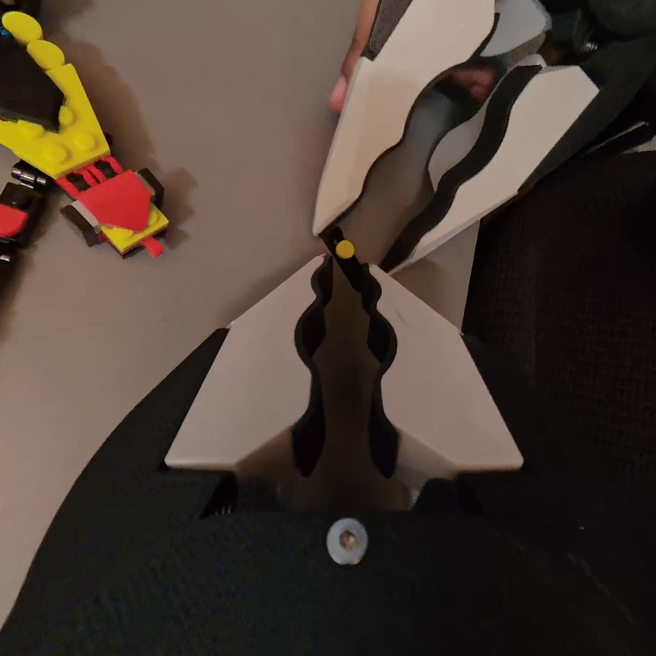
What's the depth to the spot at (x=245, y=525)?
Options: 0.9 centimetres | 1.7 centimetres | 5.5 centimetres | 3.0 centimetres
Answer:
5.5 centimetres
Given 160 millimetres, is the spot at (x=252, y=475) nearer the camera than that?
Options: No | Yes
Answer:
Yes
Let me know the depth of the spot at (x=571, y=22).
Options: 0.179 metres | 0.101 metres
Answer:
0.101 metres
